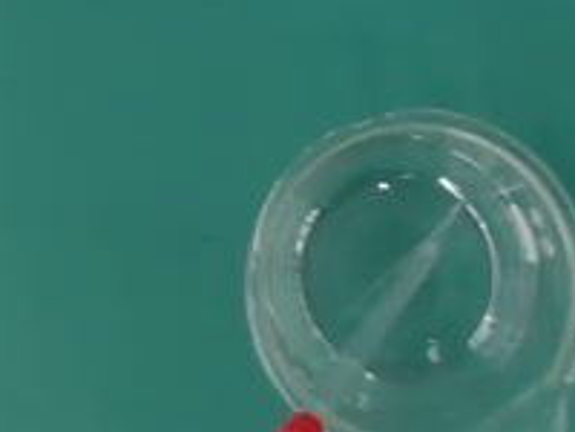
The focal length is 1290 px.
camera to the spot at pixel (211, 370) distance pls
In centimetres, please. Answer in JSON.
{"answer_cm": 43.6}

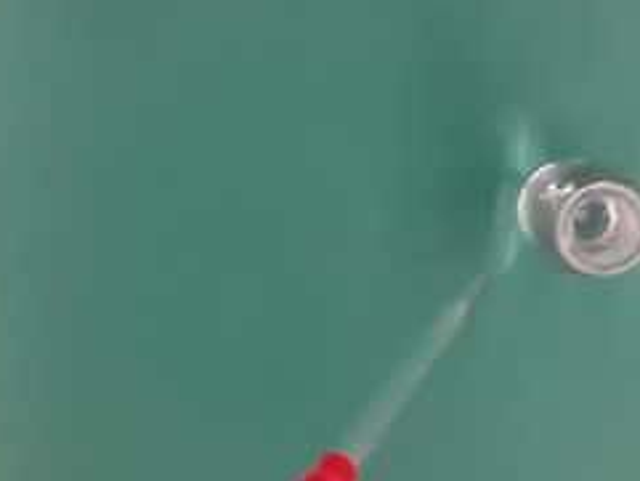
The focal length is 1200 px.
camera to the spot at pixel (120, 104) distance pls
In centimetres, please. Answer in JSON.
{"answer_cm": 54.0}

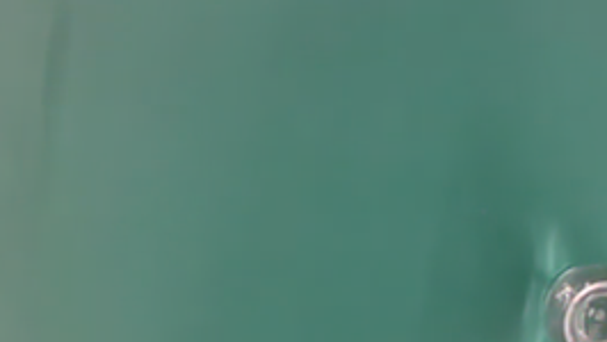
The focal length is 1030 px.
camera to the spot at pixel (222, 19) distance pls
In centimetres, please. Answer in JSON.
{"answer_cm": 51.5}

